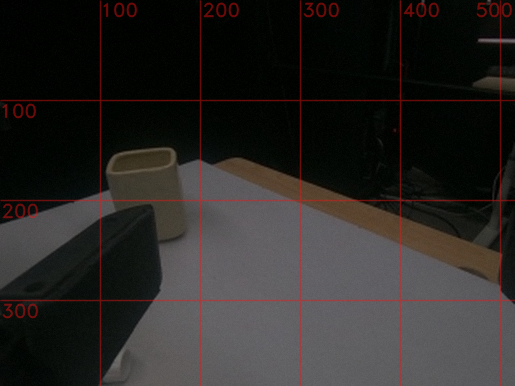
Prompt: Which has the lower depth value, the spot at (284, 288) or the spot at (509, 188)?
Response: It looks like the spot at (284, 288) is nearer.

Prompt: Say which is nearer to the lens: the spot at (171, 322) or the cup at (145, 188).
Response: The spot at (171, 322) is closer to the camera.

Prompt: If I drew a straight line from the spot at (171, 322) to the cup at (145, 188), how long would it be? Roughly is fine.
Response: Just about 17 cm.

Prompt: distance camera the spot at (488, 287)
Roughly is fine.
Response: Its depth is about 38 cm.

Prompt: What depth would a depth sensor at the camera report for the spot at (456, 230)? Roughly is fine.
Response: 168 cm or so.

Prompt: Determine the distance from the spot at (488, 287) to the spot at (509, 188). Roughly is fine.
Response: Estimated: 141 cm.

